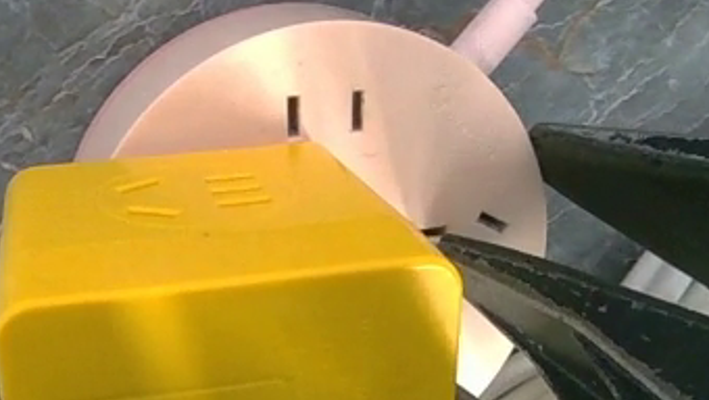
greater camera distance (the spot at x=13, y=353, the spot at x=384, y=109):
The spot at x=384, y=109.
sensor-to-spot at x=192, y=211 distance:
12.8 cm.
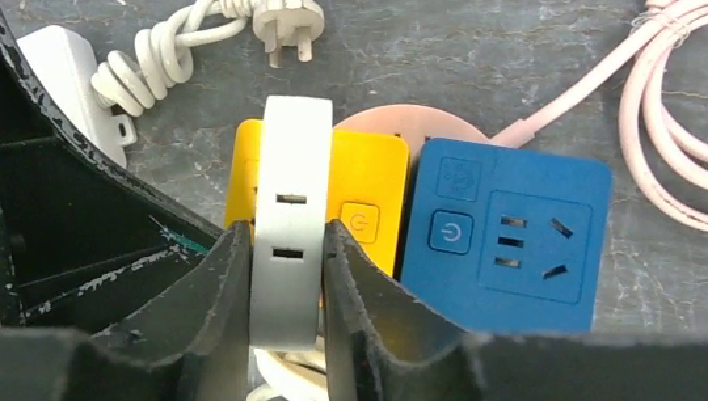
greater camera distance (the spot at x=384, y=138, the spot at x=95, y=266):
The spot at x=384, y=138.
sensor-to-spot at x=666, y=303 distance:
26.6 cm.
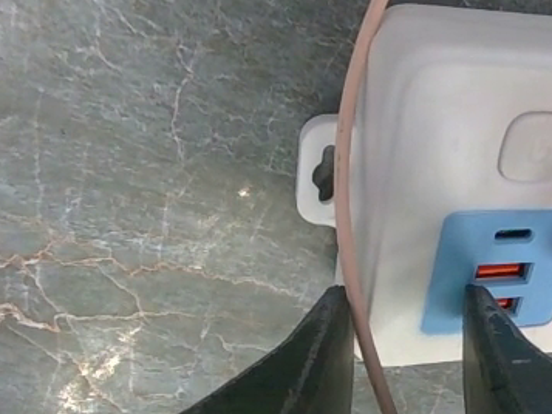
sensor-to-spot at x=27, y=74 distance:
14.1 cm.
